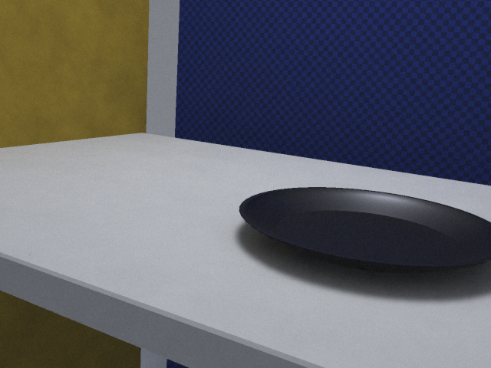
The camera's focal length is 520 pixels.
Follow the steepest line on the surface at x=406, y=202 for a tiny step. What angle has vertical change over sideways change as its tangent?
34°

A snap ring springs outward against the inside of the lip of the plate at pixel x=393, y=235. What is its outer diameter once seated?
21.5 cm

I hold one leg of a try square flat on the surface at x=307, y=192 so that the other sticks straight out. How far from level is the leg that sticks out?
55°

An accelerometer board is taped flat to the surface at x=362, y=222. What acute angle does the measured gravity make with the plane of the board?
90°

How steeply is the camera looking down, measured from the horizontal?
13°

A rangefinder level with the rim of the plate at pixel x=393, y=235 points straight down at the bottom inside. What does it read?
1.6 cm

